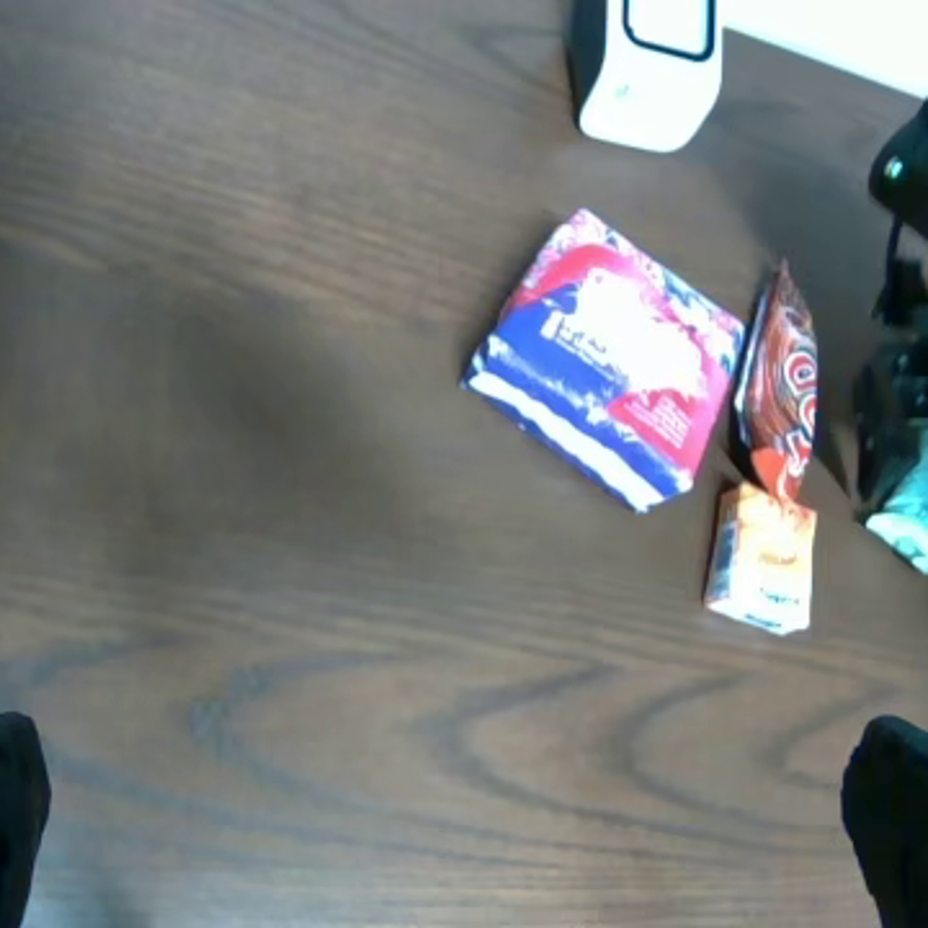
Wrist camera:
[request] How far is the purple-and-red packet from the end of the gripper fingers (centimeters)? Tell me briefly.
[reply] The distance separating the purple-and-red packet from the fingertips is 39.2 centimeters.
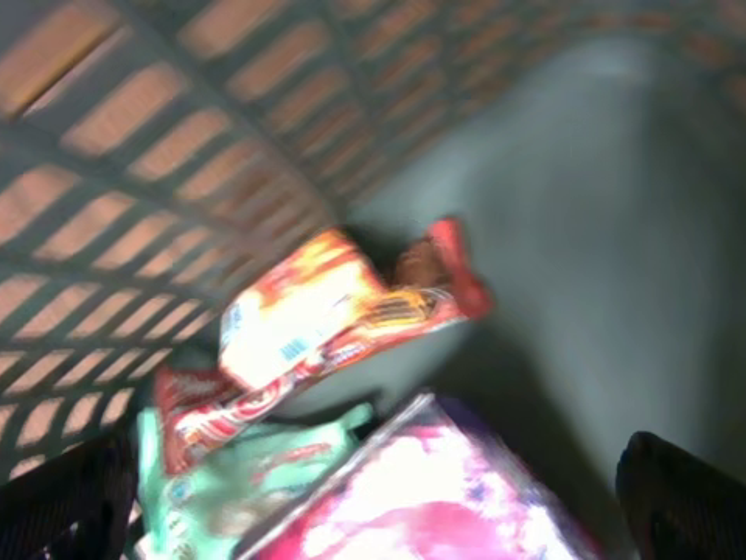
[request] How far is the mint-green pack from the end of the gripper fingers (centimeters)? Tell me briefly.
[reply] The distance separating the mint-green pack from the fingertips is 17.8 centimeters.
